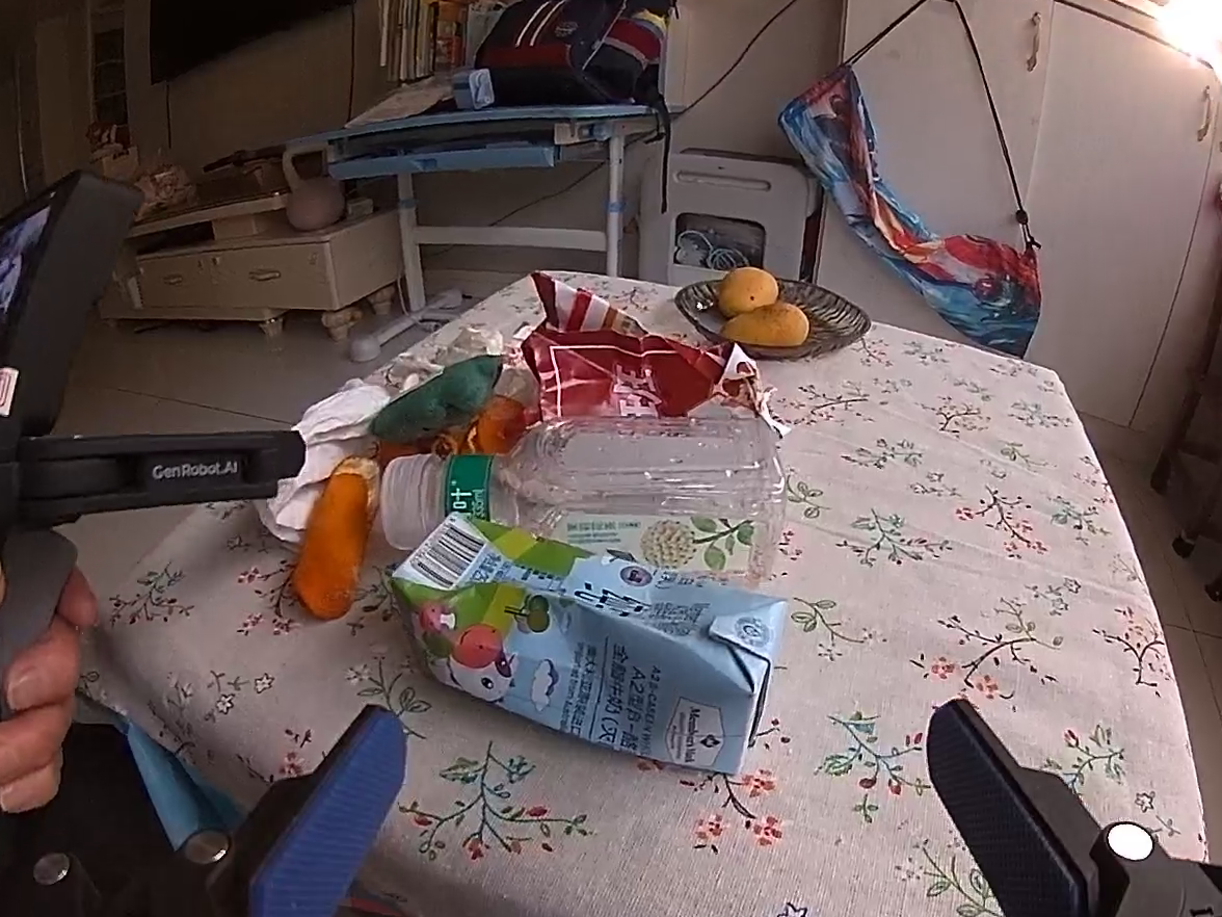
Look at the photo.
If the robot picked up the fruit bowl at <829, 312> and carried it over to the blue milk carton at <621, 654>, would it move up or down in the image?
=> down
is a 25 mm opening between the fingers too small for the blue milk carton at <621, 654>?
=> yes
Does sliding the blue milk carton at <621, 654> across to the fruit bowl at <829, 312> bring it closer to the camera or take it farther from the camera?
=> farther
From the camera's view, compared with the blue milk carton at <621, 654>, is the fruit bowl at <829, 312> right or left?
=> right
